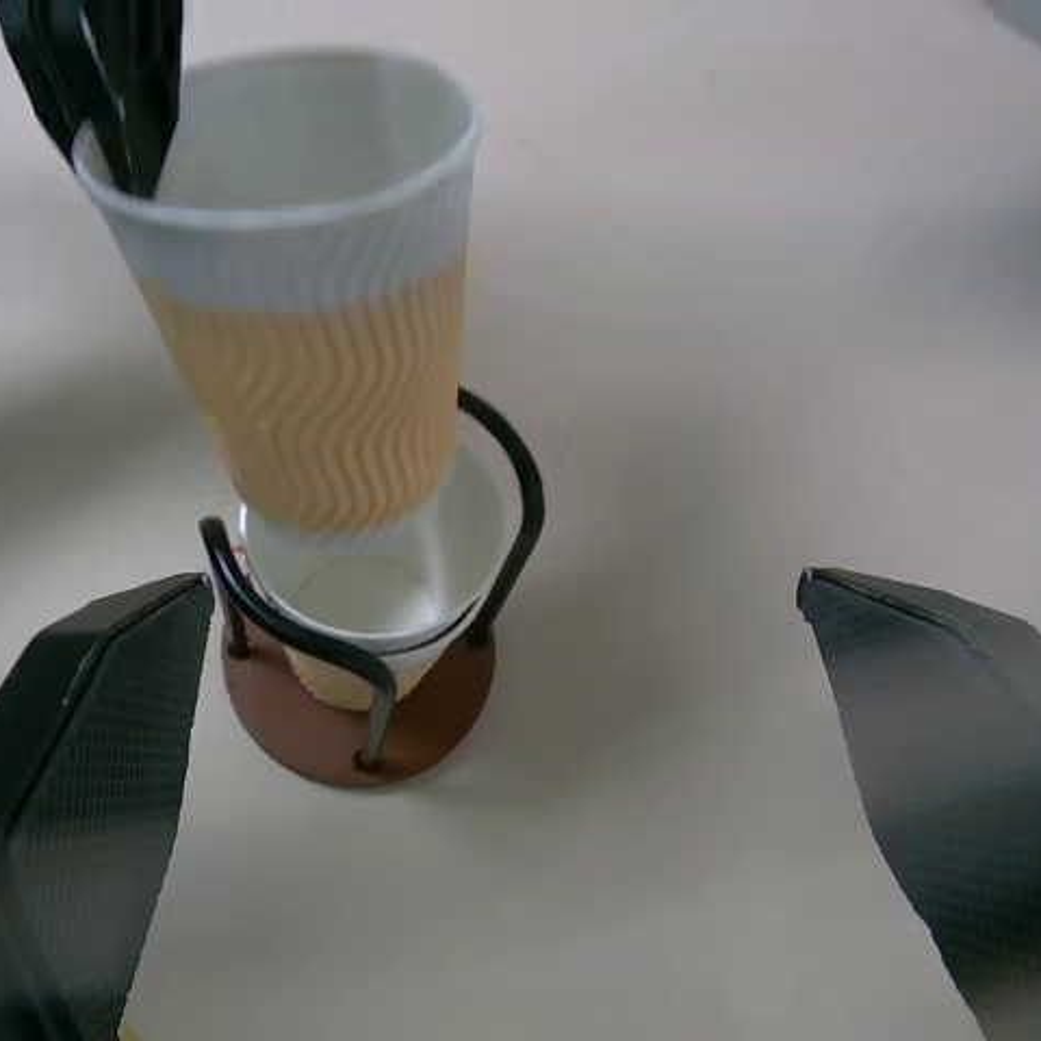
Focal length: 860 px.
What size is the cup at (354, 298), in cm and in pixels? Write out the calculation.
Real size ≈ 9.9 cm
Edge pixels: (233, 60), (444, 473)
Size in the image = √((444 − 233)² + (473 − 60)²) = 464 px
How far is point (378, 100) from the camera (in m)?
0.180
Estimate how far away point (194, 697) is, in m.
0.097
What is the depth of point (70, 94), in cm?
15.5
